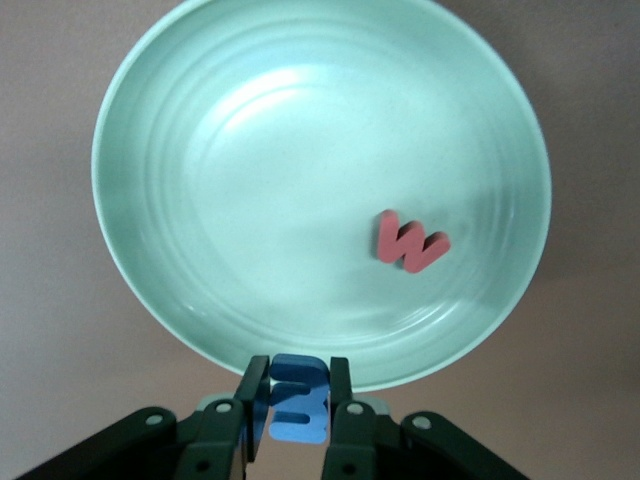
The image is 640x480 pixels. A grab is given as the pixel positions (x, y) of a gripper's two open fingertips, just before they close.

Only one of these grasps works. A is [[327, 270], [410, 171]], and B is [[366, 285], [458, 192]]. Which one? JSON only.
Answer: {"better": "B", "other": "slips"}

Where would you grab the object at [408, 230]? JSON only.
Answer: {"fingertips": [[387, 277], [431, 203]]}

